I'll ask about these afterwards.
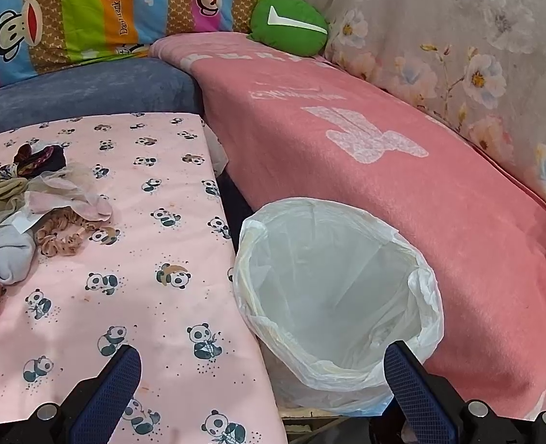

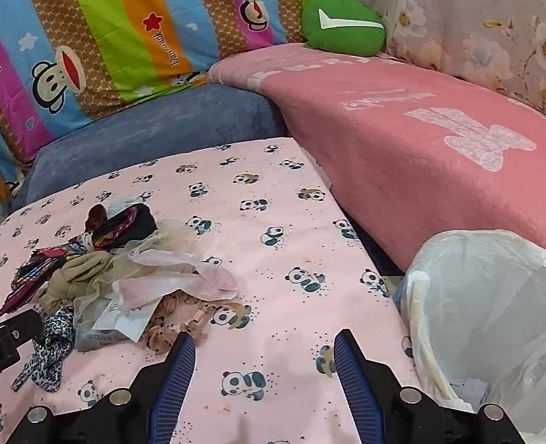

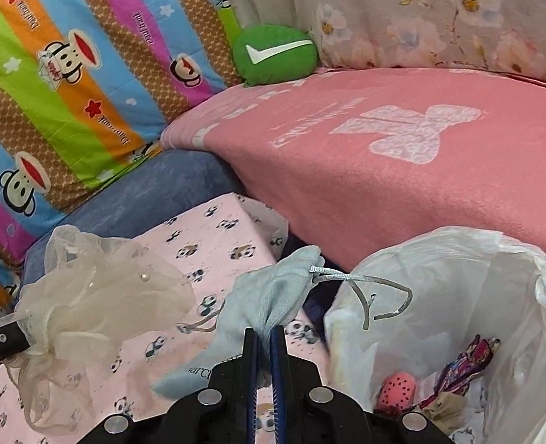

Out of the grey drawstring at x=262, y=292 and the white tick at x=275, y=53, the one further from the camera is the white tick.
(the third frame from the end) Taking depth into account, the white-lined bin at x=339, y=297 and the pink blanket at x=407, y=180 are 24.1 centimeters apart.
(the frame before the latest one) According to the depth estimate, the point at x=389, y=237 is 53.5 centimeters from the camera.
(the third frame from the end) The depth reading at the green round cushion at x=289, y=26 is 113.0 centimeters.
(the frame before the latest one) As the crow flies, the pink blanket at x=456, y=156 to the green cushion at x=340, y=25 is 97.1 centimeters.
